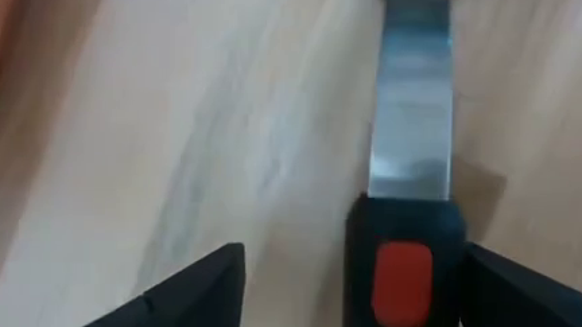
Question: Looking at this photo, is point [236, 256] or point [216, 167] farther from where the picture was taken? Return JSON.
Answer: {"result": "point [216, 167]"}

Question: Where along the depth axis is point [460, 94], counting from the camera? Give it in inches. Return JSON.
Answer: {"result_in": 4.6}

Question: Estimate how far point [333, 46] lies from point [468, 187] in the physical scene. Give it in inches. Return JSON.
Answer: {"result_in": 2.1}

Question: What distance separates point [468, 187] from the camera? Give it in inches. Return JSON.
Answer: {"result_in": 4.6}

Question: What's the range from the camera to point [270, 304]? Give it in inches. Return JSON.
Answer: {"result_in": 4.9}

Question: Find the depth of point [194, 166]. Give it in inches. Return JSON.
Answer: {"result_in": 5.2}

Question: please estimate depth for point [333, 46]
Give it in inches. Return JSON.
Answer: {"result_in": 4.9}

